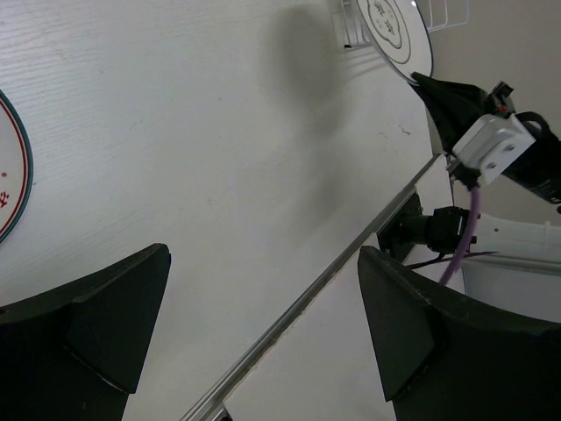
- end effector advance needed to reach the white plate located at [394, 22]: 14.4 inches
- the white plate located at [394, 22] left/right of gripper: Right
